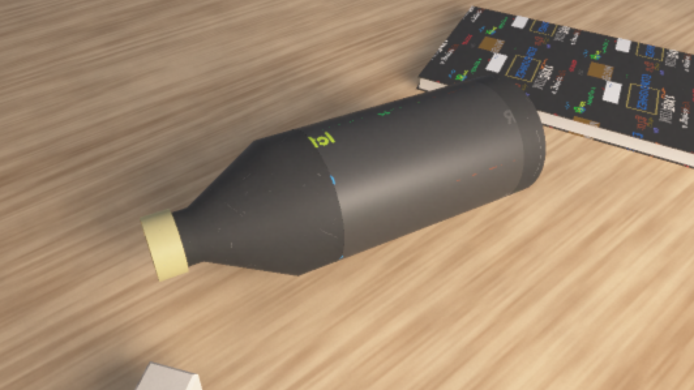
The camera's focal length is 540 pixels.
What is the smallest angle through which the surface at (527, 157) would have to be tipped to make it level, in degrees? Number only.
70
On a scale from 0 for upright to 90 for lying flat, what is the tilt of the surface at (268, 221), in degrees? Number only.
33
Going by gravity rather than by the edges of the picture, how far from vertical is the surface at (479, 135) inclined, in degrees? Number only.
51
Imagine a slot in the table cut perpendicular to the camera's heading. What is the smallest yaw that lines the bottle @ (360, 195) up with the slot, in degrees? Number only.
29
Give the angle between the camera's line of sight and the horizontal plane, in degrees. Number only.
44
